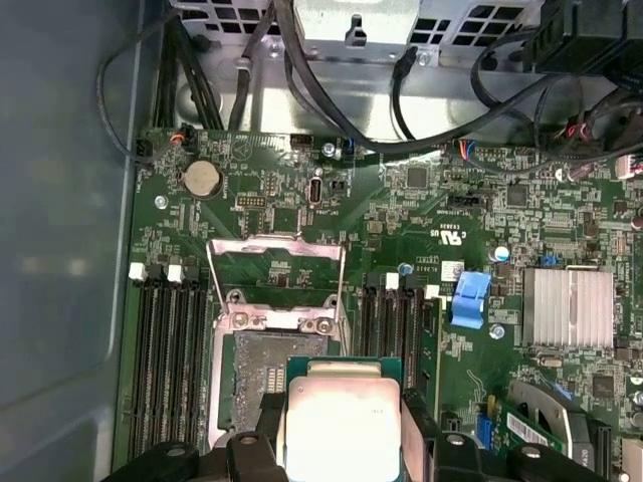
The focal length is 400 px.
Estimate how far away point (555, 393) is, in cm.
17.4
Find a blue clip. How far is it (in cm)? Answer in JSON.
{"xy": [470, 297], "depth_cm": 22.1}
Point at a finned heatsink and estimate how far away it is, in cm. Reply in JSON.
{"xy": [568, 305], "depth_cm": 21.4}
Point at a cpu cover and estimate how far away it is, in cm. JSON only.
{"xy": [276, 247], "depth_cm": 22.6}
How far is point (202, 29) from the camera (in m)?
0.238
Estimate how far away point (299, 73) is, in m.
0.172
